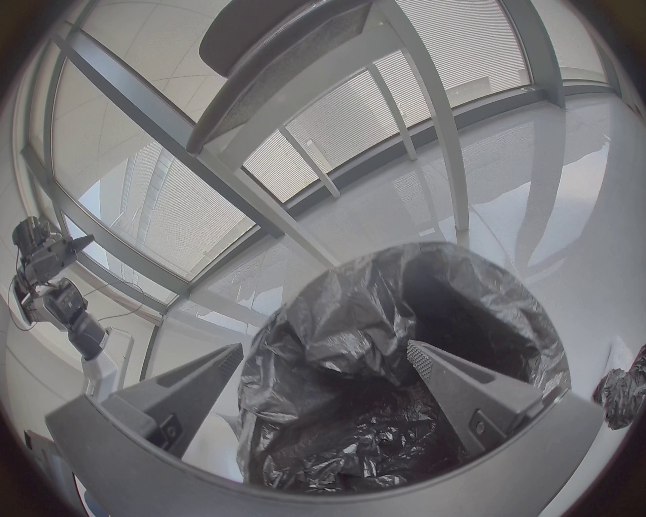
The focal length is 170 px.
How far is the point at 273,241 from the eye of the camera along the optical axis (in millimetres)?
819

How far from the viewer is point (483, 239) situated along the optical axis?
26.8 centimetres

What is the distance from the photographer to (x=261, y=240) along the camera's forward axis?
0.91 metres

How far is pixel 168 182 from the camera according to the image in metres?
0.68

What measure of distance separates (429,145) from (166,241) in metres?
1.63

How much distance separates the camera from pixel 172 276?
1292 millimetres

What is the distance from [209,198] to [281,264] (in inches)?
21.42

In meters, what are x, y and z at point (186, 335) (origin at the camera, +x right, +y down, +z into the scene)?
(-0.988, 0.558, 1.012)

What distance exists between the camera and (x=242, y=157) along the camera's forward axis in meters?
0.24

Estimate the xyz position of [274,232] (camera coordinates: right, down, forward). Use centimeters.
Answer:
(-21.9, -12.1, 77.2)

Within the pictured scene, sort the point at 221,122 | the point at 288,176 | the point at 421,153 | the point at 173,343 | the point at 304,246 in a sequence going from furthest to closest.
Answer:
the point at 173,343 > the point at 288,176 > the point at 421,153 > the point at 304,246 > the point at 221,122

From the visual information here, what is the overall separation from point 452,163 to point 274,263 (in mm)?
665

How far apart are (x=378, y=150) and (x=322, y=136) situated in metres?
0.22

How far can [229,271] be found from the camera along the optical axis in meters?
0.99

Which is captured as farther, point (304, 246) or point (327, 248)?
point (327, 248)

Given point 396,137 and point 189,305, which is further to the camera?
point 189,305

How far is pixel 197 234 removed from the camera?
0.96 meters

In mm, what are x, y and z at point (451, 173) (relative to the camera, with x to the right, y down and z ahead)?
(213, -140, 230)

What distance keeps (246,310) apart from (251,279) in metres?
0.16

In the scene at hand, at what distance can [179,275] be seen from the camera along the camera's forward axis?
52.10 inches

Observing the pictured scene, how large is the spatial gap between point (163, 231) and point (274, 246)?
0.89 meters

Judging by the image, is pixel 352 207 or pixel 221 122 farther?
pixel 352 207

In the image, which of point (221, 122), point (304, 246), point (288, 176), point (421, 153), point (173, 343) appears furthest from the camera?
point (173, 343)
